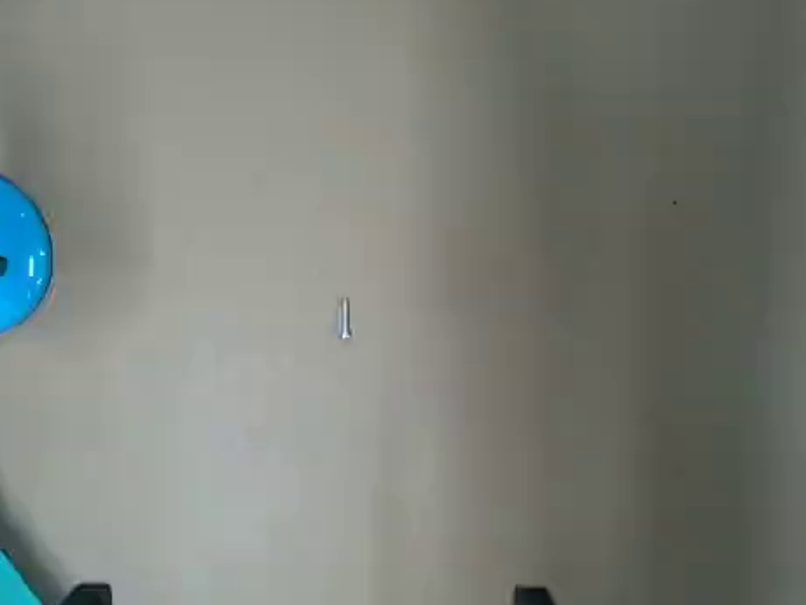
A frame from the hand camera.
What's the forward offset of the long screw at column 345, row 319 from the fingertips along the tool axis (mm)? Reply in plain English.
Answer: 438 millimeters along the approach axis.
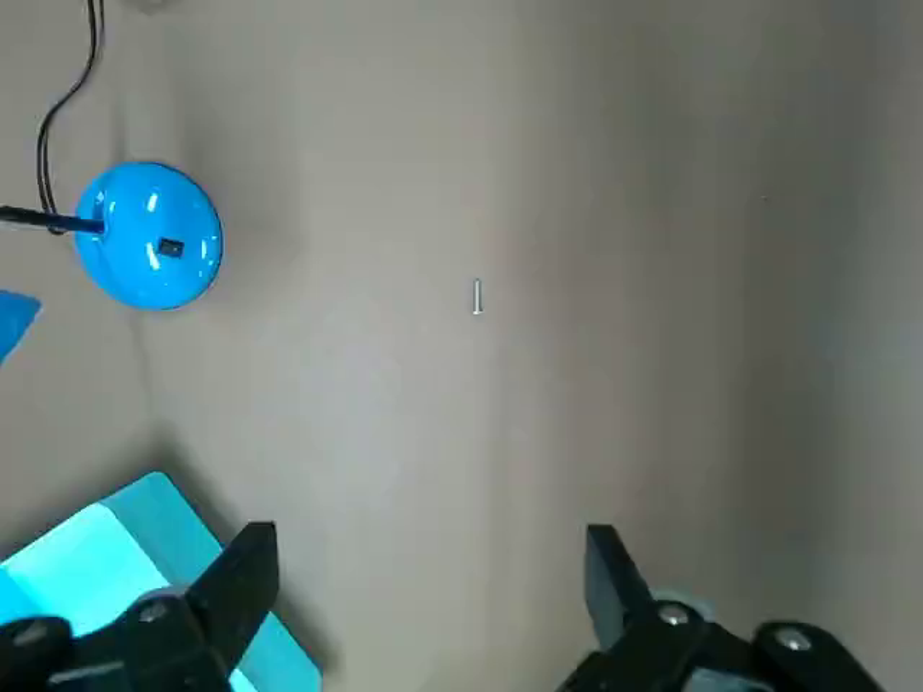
What's the forward offset of the long screw at column 478, row 296 from the fingertips along the tool axis (mm)? Reply in plain English.
Answer: 411 millimeters along the approach axis.
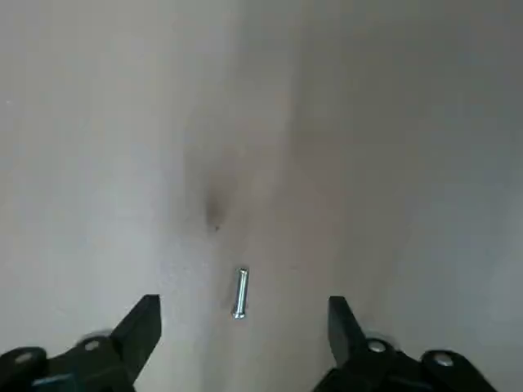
What's the forward offset of the long screw at column 239, row 292 from the fingertips along the tool axis (mm)? Reply in plain English.
Answer: 56 millimeters along the approach axis.
